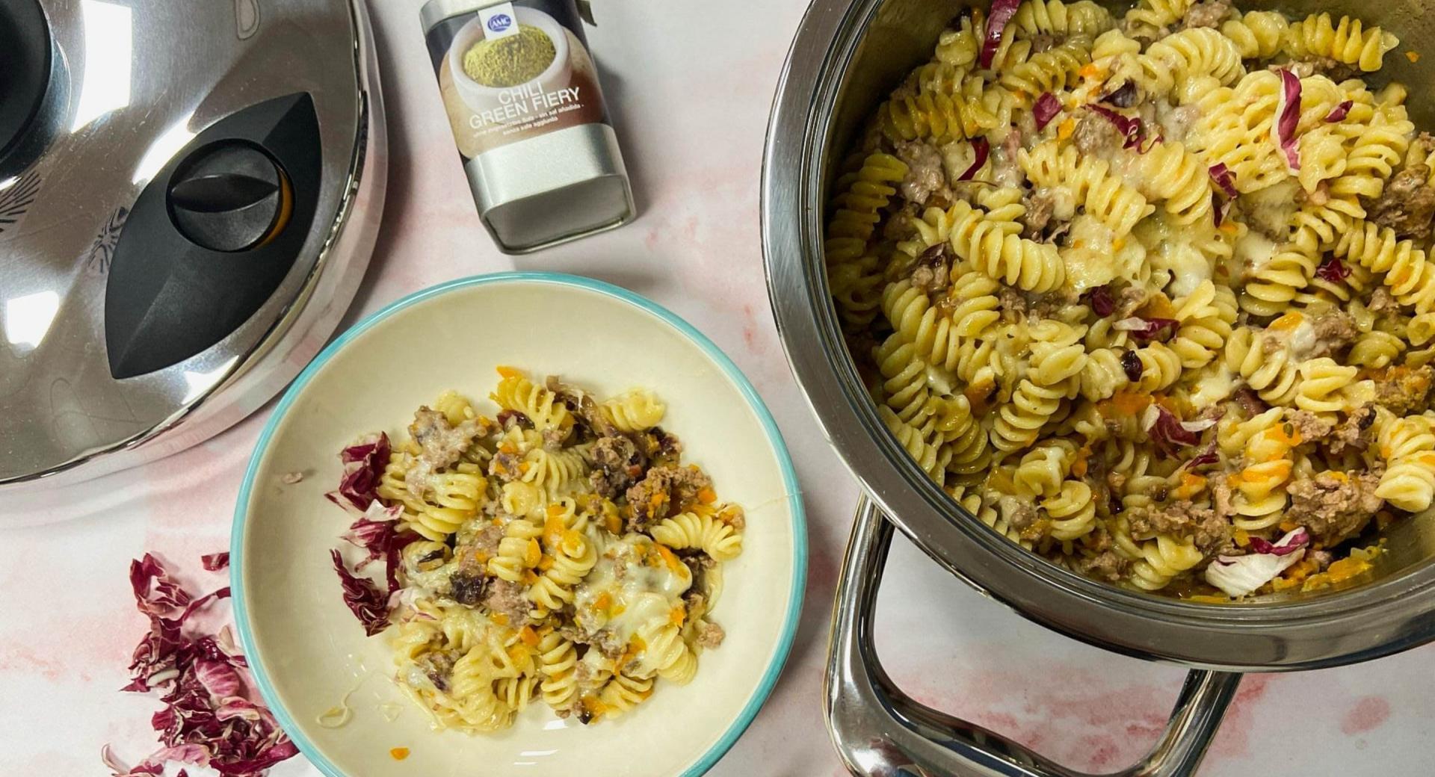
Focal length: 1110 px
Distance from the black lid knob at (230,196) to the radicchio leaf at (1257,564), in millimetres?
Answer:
430 mm
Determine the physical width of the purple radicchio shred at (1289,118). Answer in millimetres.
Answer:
8 mm
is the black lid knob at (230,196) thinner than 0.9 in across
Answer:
nope
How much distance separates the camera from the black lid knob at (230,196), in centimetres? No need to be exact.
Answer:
47 cm
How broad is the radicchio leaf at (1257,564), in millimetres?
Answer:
17 mm
